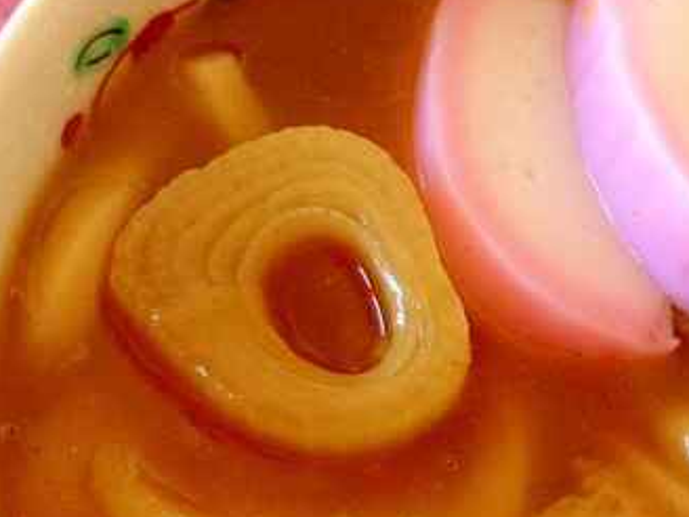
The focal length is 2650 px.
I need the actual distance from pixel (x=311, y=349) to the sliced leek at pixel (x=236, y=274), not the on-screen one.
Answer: Straight line: 1.1 cm.
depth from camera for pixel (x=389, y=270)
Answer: That's 26.6 cm.
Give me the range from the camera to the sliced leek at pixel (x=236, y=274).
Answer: Depth: 26.1 cm.
